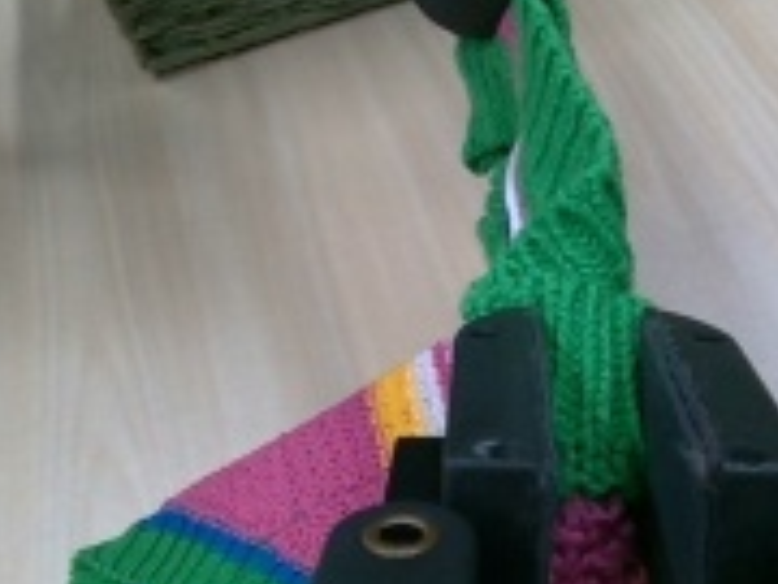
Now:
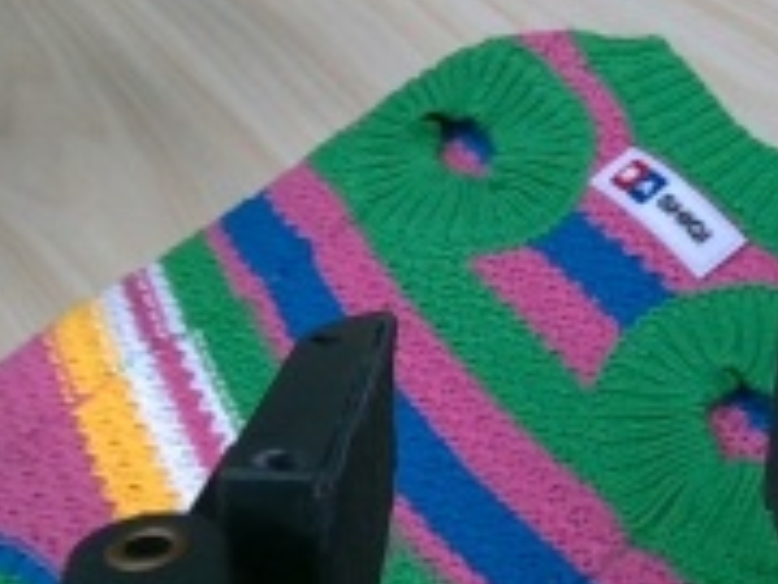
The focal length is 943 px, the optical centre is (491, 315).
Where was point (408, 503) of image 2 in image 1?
out of view
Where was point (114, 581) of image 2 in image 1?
on the gripper
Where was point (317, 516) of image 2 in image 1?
on the gripper
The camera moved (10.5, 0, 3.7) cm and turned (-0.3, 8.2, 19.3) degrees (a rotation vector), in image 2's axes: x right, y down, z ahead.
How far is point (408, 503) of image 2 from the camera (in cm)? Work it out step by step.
Same point in image 1: out of view, so can't triangulate
Depth by eye ≈ 19.2 cm
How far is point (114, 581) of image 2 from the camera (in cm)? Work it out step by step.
Same point in image 1: it moves with the camera, so can't triangulate
Depth by eye ≈ 6.4 cm
